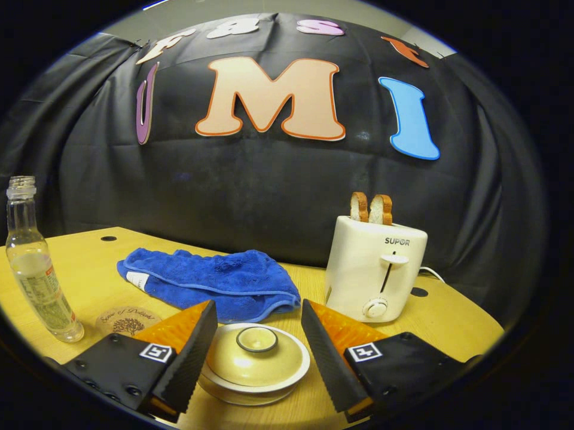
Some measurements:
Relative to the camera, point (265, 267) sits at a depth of 339 millimeters.
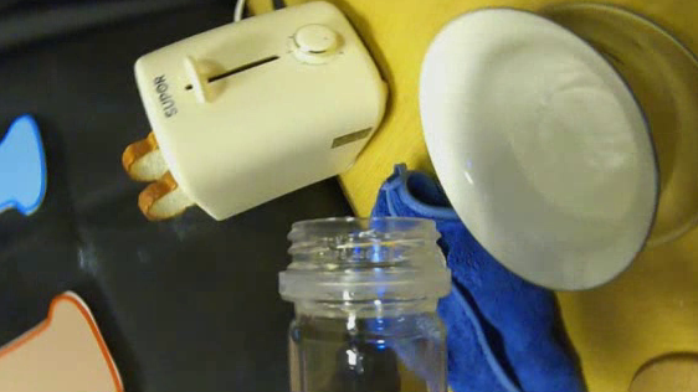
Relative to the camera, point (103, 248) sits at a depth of 381 millimeters.
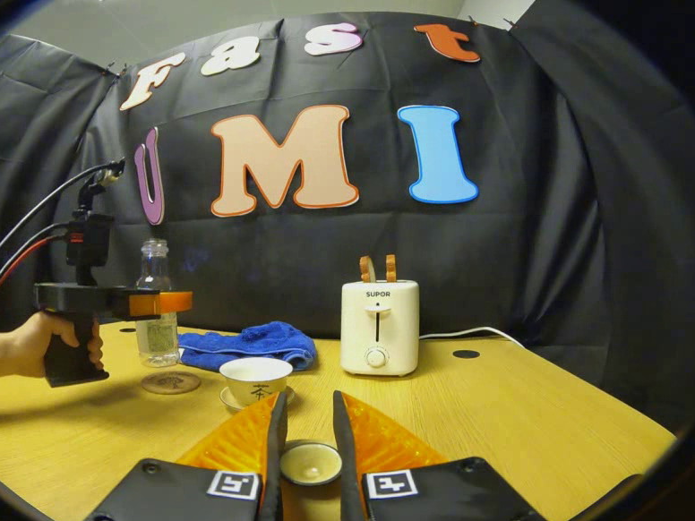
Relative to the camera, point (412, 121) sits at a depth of 634 millimeters.
